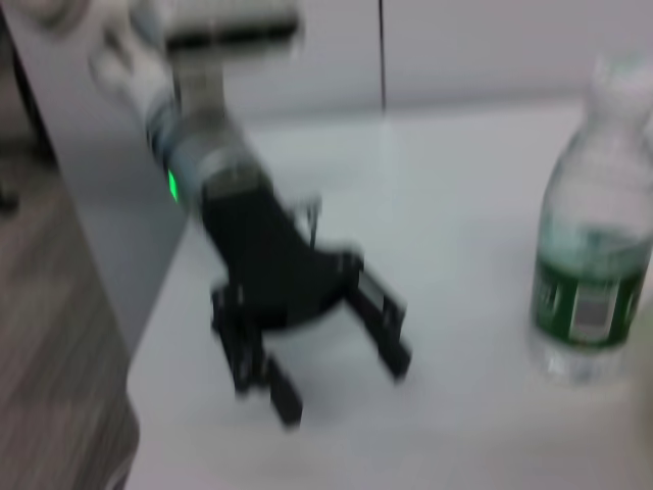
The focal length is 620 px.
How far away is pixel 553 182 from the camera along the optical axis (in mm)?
334

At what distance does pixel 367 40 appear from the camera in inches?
27.64

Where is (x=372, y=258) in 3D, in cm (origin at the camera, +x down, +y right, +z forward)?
(1.0, 3.2, 50.3)

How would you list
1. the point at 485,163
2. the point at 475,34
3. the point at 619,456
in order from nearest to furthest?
the point at 619,456
the point at 485,163
the point at 475,34

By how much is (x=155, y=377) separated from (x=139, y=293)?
482 mm

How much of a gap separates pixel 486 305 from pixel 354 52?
38.5cm

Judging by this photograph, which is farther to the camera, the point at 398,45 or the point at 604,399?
the point at 398,45

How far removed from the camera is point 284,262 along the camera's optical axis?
354 mm

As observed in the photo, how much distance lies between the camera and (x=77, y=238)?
1.921 metres

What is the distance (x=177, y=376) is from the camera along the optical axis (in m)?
0.416

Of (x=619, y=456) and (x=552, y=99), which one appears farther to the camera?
(x=552, y=99)

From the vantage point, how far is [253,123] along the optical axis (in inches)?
29.79

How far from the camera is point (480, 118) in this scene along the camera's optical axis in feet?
2.283

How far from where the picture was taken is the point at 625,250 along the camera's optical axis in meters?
0.324

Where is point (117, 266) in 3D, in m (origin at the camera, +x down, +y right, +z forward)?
(0.028, -0.295, 0.850)

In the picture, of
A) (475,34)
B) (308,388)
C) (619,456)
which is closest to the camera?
(619,456)

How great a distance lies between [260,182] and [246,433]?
0.152 m

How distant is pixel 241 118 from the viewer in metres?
0.752

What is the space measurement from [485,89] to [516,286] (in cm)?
34.3

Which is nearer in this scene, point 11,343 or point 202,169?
point 202,169

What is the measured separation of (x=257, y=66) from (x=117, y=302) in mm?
397

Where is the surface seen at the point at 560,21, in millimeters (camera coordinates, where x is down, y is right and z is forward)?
(-243, 245, 674)

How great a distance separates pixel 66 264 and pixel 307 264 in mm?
1641
